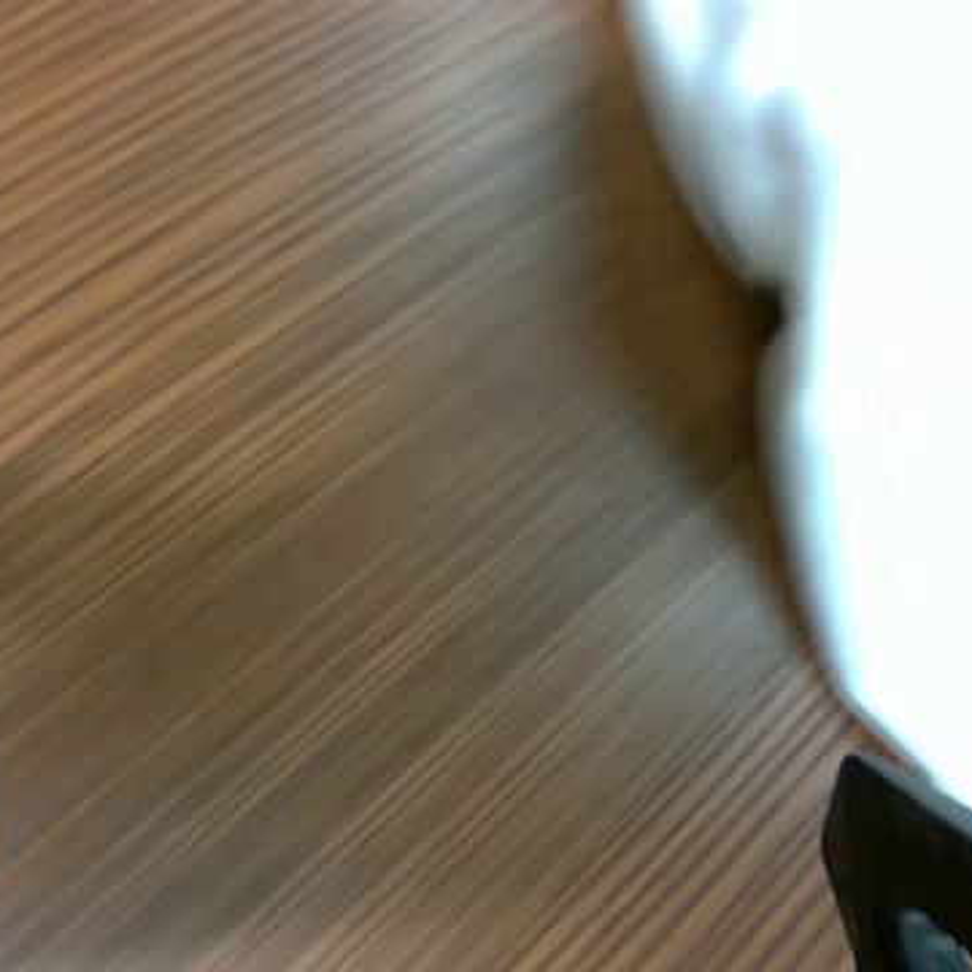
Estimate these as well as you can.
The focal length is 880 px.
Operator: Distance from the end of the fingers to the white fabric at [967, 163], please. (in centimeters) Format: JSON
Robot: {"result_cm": 19.1}
